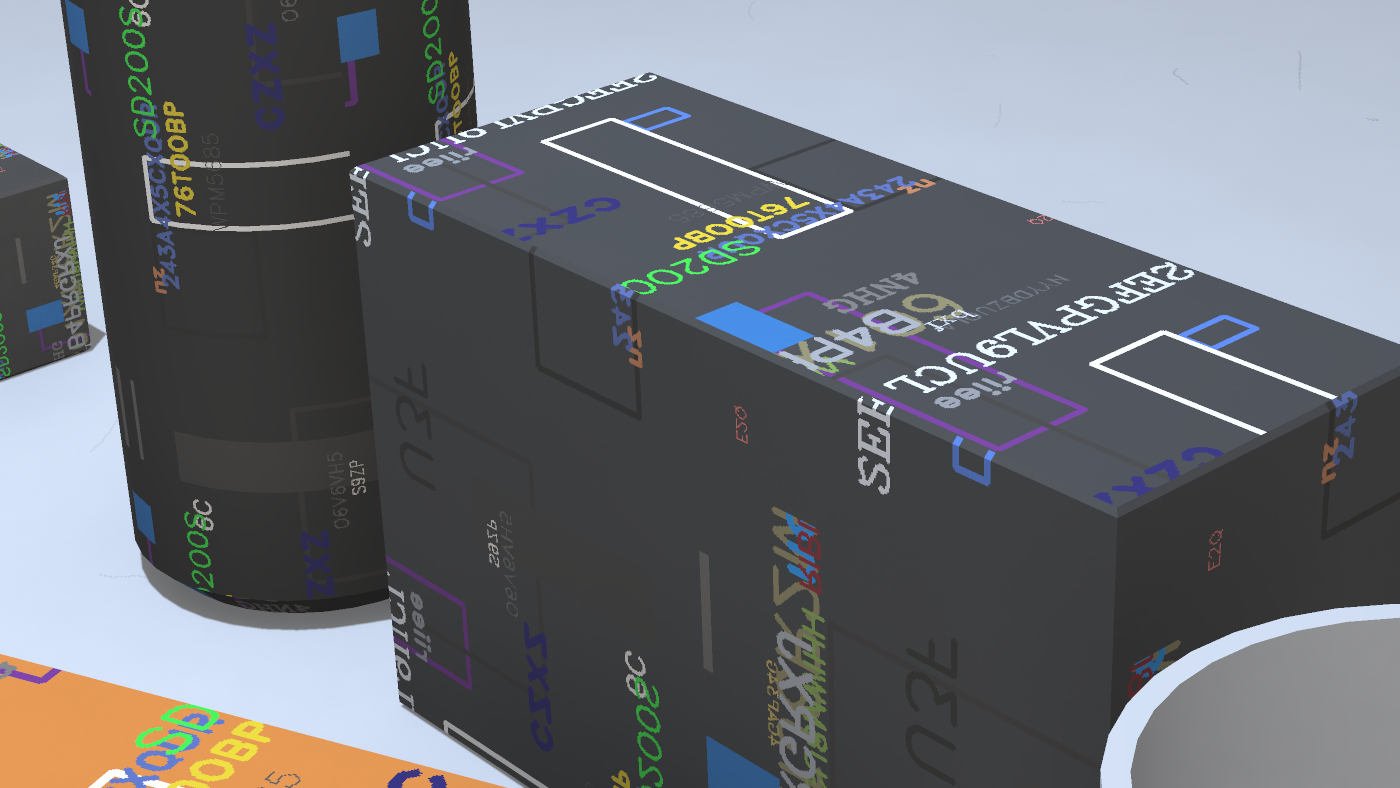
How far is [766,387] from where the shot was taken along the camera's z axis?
1.193 feet

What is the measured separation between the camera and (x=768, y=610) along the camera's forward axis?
14.91 inches

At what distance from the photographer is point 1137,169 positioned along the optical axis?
2.199 feet

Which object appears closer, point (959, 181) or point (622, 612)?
point (622, 612)

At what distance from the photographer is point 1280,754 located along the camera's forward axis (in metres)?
0.315

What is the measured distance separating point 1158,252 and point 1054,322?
0.870ft

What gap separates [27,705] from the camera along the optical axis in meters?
0.425

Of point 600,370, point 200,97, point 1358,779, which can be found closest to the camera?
point 1358,779

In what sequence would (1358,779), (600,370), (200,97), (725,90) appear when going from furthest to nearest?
(725,90), (200,97), (600,370), (1358,779)

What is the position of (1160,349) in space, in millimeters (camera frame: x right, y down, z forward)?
(58, -6, 359)

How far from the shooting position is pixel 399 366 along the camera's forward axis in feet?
1.420

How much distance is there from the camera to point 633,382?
1.267 ft

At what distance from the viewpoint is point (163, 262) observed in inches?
18.30

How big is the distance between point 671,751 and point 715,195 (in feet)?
0.265

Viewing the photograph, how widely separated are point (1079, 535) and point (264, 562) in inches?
7.81

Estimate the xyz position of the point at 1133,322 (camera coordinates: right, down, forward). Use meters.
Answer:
(0.056, -0.009, 0.366)

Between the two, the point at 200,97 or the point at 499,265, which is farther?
the point at 200,97

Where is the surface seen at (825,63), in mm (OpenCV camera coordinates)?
(33, -87, 745)

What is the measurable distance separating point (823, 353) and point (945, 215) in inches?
1.90

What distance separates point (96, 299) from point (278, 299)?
171mm

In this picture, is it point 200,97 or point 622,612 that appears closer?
point 622,612

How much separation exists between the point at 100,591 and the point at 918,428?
213 millimetres

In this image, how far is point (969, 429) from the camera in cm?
34.0
